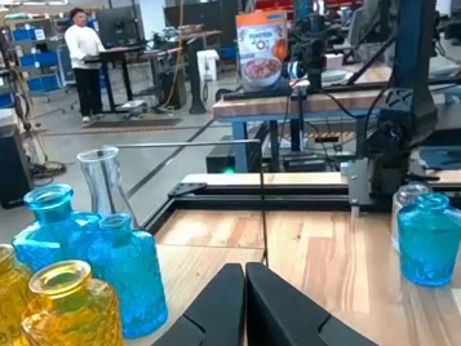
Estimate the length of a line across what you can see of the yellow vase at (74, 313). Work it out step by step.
Real span ≈ 7.0 cm
Edges: (25, 313), (118, 313)
Span in pixels = 118 - 25 = 93 px
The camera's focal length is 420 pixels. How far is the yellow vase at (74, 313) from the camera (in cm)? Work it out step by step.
Distance = focal length × real span / span in pixels = 420 × 7.0 / 93 = 31.6 cm
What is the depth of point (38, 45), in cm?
492.9
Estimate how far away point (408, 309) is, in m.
0.445
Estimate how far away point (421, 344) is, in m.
0.396
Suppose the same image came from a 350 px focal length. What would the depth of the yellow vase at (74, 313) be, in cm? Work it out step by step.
Distance = focal length × real span / span in pixels = 350 × 7.0 / 93 = 26.3 cm
